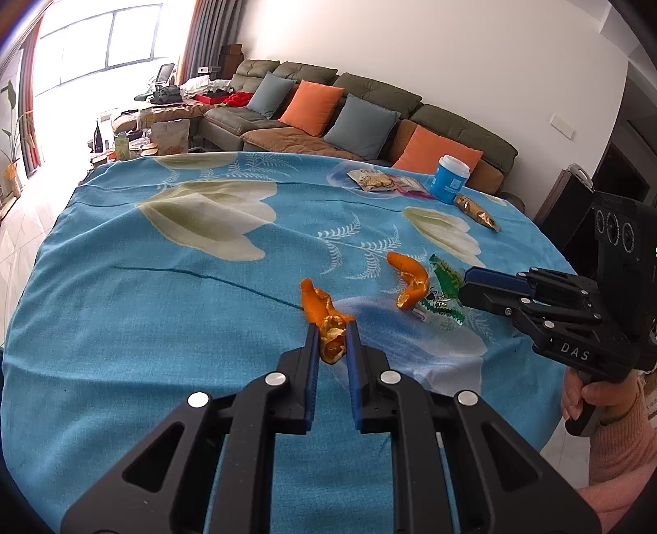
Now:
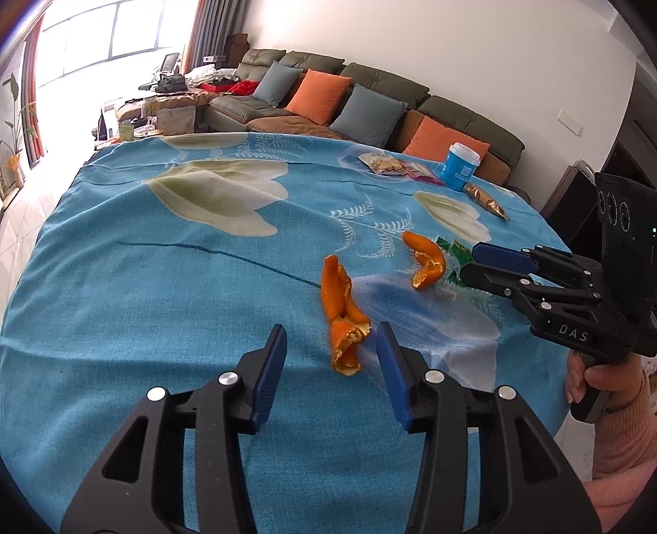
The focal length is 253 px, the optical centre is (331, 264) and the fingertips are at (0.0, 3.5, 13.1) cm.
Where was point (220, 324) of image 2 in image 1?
[210, 348]
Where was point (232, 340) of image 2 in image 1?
[222, 363]
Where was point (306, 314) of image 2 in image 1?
[292, 337]
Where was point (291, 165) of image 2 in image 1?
[280, 185]
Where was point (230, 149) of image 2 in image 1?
[221, 169]
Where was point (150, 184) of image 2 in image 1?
[143, 209]
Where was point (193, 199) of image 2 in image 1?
[184, 224]
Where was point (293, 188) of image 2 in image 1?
[281, 210]
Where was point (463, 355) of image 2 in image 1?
[446, 373]
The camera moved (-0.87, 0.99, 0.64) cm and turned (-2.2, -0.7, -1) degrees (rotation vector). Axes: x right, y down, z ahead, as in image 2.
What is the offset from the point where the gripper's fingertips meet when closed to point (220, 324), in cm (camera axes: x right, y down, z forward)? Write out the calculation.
In image 1: (210, 348)
Lens distortion: too large to triangulate
Estimated depth ≈ 12.8 cm
Right of the camera ≈ -6.2 cm
Down from the camera ≈ 3.3 cm
Offset = (right, down, depth) − fingertips = (-6.2, 3.3, 12.8) − (0.0, 3.5, 13.1) = (-6.2, -0.2, -0.3) cm
Between the fingers? no
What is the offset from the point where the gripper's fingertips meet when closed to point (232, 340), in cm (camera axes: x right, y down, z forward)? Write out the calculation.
In image 1: (222, 363)
Lens distortion: too large to triangulate
Estimated depth ≈ 12.3 cm
Right of the camera ≈ -5.3 cm
Down from the camera ≈ 4.1 cm
Offset = (right, down, depth) − fingertips = (-5.3, 4.1, 12.3) − (0.0, 3.5, 13.1) = (-5.3, 0.6, -0.8) cm
Between the fingers? no
